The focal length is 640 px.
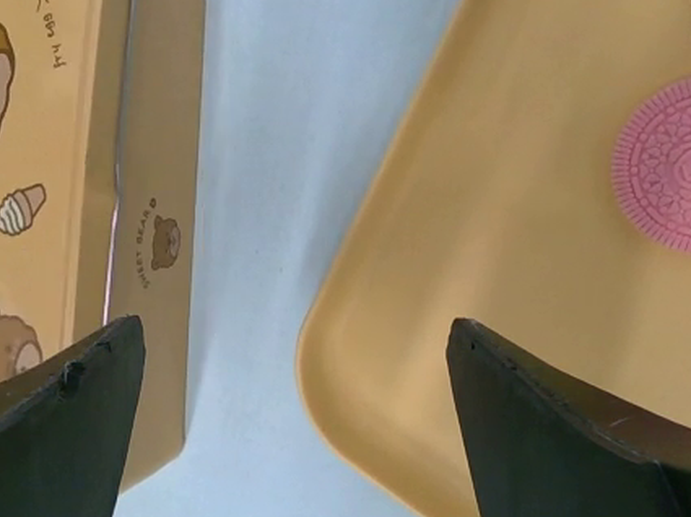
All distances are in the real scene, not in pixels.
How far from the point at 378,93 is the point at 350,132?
15 mm

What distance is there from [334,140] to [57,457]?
0.459 feet

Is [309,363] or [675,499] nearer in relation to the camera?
[675,499]

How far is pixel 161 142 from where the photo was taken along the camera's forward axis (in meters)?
0.208

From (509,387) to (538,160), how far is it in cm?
9.2

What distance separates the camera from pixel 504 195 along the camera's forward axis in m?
0.188

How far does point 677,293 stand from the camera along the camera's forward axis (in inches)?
6.81

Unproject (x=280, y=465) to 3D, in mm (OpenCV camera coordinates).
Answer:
(-24, 76, 231)

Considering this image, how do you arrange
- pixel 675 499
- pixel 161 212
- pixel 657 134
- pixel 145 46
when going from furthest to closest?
pixel 161 212 > pixel 145 46 > pixel 657 134 > pixel 675 499

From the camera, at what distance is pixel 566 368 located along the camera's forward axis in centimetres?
18.6

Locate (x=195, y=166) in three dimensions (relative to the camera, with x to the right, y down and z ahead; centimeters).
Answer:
(-5.5, -3.4, 23.0)

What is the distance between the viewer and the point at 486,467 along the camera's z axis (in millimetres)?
124

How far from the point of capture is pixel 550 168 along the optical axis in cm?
18.2

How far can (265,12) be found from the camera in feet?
0.704

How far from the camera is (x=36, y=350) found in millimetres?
194

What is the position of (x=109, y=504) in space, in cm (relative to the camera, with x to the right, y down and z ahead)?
(-4.7, 4.9, 12.2)

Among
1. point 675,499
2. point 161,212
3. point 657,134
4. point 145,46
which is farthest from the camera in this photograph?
point 161,212

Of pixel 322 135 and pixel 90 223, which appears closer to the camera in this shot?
pixel 90 223

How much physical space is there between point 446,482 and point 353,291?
0.218ft

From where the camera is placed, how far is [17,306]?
0.196 metres

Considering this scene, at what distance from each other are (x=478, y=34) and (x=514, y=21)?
1.0 cm

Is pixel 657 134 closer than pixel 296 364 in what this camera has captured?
Yes
